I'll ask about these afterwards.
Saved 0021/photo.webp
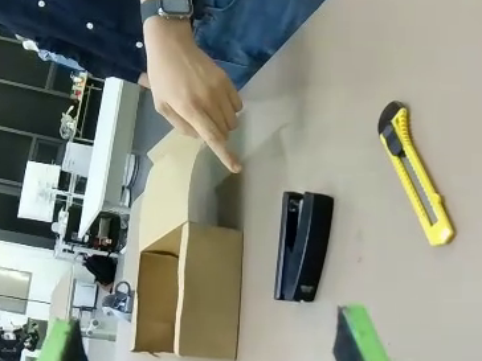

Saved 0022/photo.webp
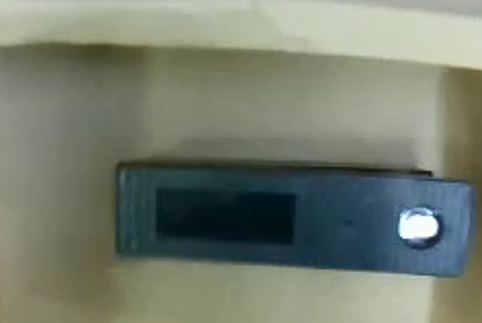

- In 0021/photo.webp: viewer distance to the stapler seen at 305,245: 18 inches.
